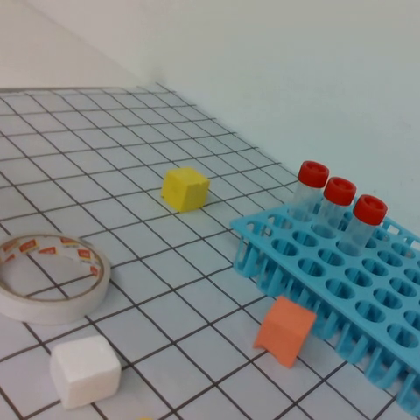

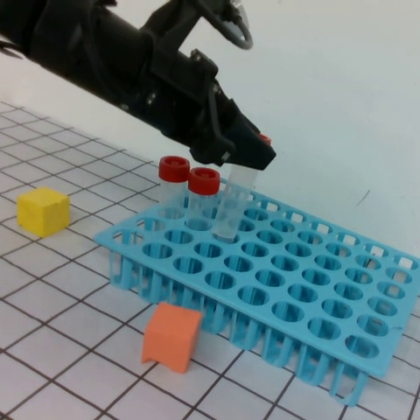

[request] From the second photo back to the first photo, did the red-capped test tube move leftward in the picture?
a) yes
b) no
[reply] b) no
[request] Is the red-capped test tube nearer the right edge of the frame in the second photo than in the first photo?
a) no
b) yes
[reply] a) no
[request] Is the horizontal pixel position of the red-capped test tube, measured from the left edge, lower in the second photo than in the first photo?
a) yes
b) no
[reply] a) yes
